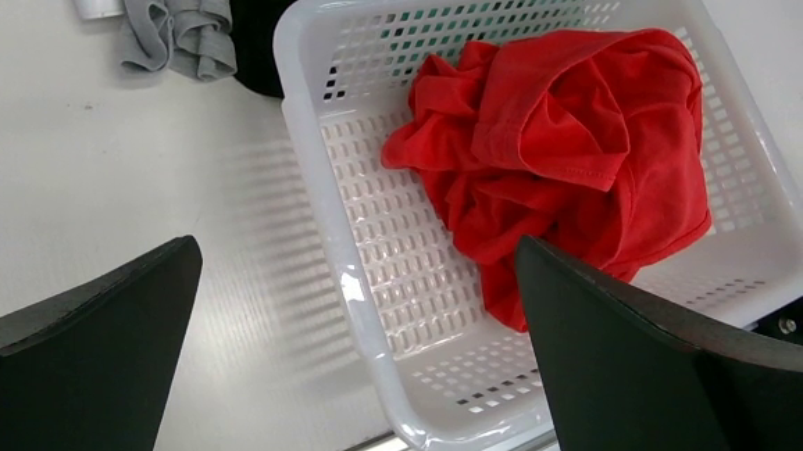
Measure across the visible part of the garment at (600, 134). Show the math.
Real size ≈ 19.3 cm
Edges: (437, 212), (701, 87)
Size in pixels = √((701 - 437)² + (212 - 87)²) = 292 px
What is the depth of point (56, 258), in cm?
33.4
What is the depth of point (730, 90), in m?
0.410
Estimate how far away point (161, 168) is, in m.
0.368
